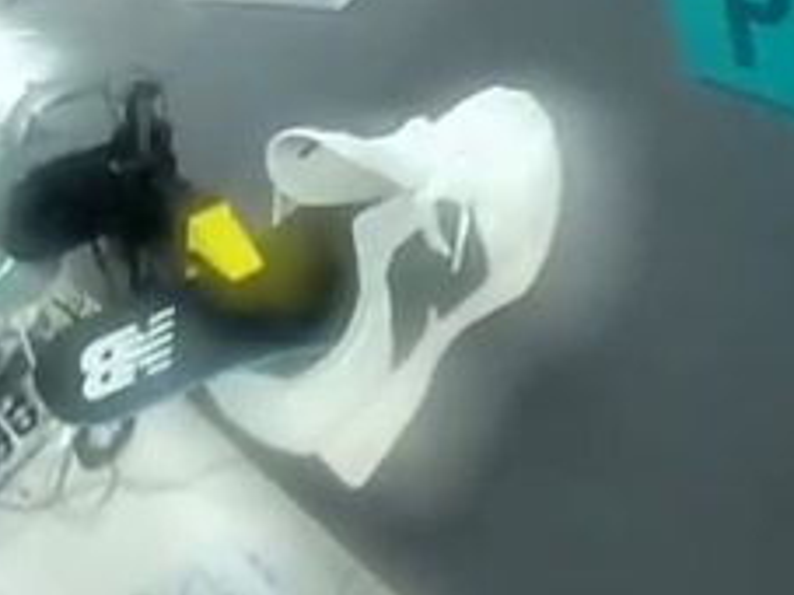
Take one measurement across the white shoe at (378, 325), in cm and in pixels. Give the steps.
Physical size ≈ 21.9 cm
Edges: (342, 479), (427, 121)
Size in pixels = √((427 - 342)² + (479 - 121)²) = 368 px
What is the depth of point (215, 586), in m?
1.269
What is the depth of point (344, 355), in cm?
37.9
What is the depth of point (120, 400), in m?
0.330
